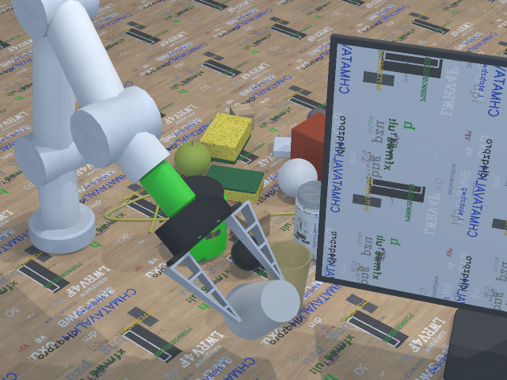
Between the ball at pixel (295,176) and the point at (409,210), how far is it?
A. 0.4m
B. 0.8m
A

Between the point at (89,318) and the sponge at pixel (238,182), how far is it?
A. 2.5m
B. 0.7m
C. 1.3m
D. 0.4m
D

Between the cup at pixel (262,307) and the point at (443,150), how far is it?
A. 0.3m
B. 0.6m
A

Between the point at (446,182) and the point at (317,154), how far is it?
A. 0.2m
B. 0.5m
B

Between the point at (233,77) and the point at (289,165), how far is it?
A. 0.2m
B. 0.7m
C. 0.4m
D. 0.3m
C

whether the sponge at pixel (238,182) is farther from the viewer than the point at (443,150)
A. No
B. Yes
B

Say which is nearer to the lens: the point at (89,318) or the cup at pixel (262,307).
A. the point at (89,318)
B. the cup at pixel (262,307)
B

